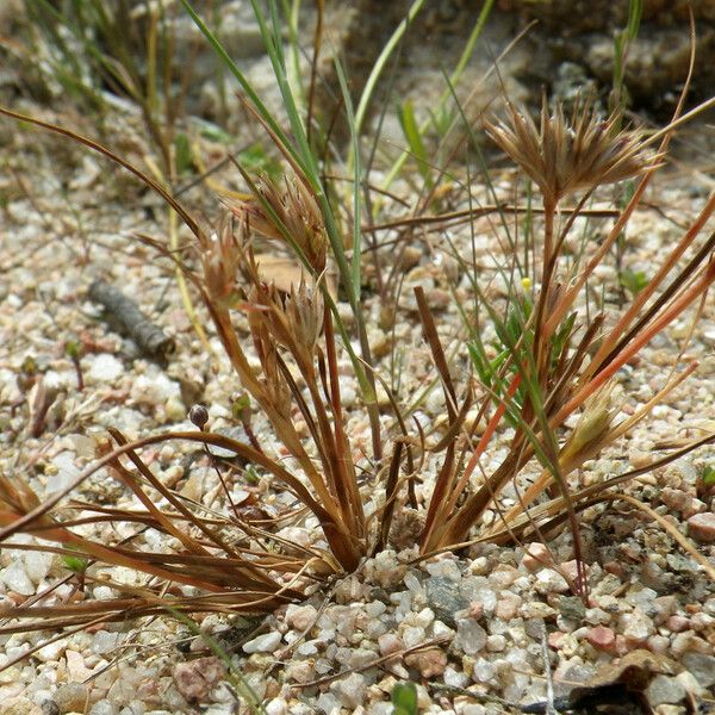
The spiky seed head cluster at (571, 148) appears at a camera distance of 95mm.
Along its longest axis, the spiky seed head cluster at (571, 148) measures 12mm.
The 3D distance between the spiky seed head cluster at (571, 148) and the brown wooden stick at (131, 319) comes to 69mm.
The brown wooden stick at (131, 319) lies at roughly 151mm from the camera.
